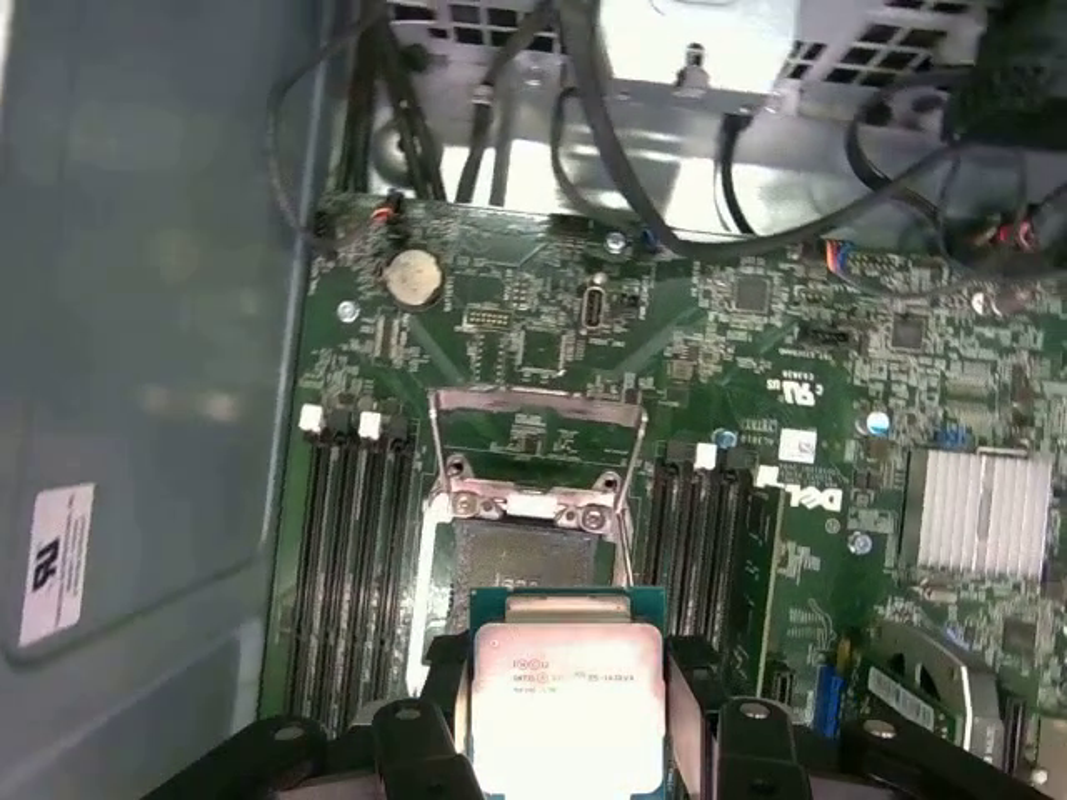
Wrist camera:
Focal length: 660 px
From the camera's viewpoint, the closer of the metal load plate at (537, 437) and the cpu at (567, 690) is the cpu.
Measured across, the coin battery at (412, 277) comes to 21mm.
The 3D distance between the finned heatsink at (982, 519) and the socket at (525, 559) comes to 163mm.
